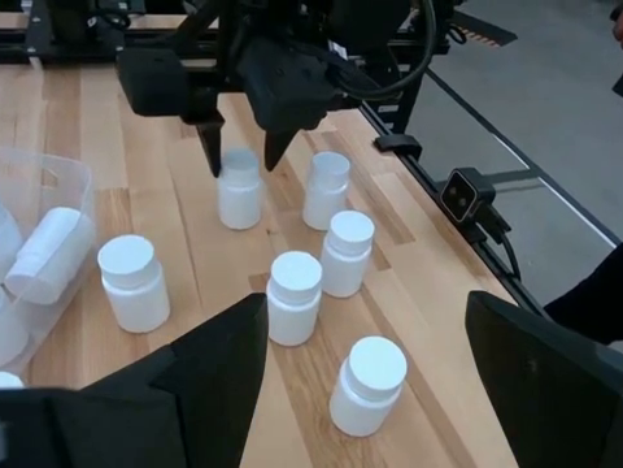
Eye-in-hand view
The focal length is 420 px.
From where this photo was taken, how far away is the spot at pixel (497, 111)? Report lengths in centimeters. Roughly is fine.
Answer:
261 cm
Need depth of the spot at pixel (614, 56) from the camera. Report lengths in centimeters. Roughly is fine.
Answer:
369 cm
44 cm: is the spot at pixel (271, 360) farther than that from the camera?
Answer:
No
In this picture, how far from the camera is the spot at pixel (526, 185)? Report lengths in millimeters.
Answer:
2073 mm
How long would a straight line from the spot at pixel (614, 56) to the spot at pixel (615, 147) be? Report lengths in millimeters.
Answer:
1896 mm
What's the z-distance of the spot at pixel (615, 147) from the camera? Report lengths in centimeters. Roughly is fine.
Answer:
245 cm
